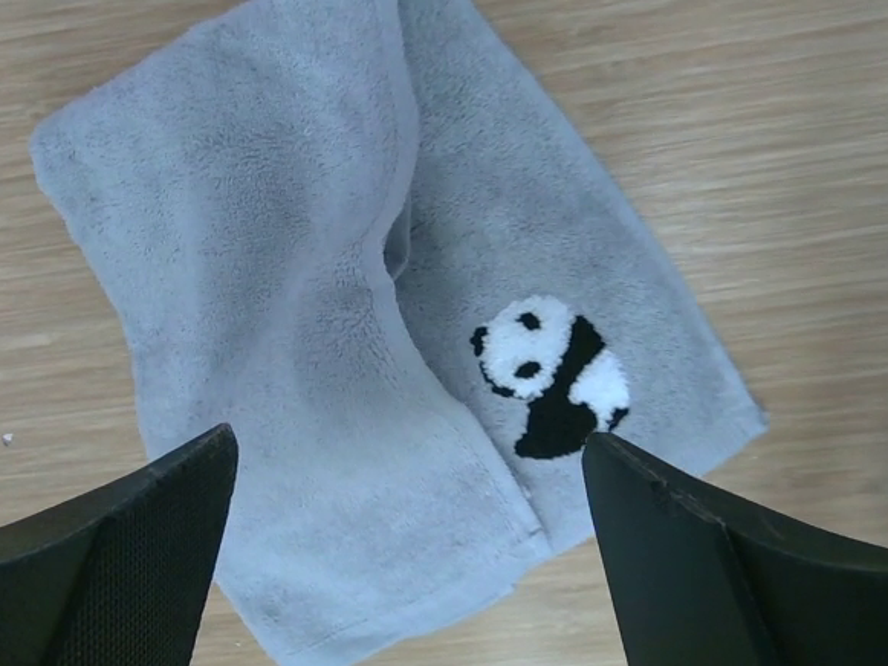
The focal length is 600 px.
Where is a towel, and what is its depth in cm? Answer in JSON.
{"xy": [547, 312], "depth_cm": 22.1}
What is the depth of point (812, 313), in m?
0.217
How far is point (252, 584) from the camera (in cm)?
25.2
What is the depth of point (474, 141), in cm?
20.3
